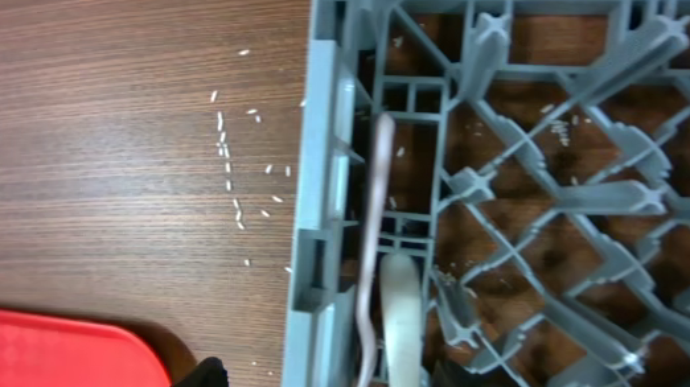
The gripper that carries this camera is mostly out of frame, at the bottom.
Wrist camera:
Euclidean distance, fingertips → the white plastic utensil seen at (399, 271) in cm?
Answer:
Roughly 13.9 cm.
Teleop check — nudging the hand 20 cm forward, would it still be short of the large grey plastic grid-floored rack seen at (587, 198)? (yes/no)
Answer:
No.
Looking at the image, is the large grey plastic grid-floored rack seen at (587, 198) situated on the gripper's left or right?
Answer:
Looks like right.
